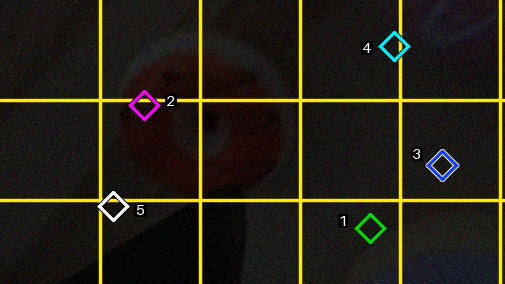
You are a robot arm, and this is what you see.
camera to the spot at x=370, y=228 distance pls roughly 7.5 inches
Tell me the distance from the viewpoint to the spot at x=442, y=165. roughly 6.9 inches
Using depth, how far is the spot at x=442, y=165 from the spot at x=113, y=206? roughly 4.2 inches
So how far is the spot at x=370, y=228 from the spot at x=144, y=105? roughly 3.1 inches
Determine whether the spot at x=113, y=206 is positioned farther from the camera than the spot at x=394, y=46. yes
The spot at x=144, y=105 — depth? roughly 6.6 inches
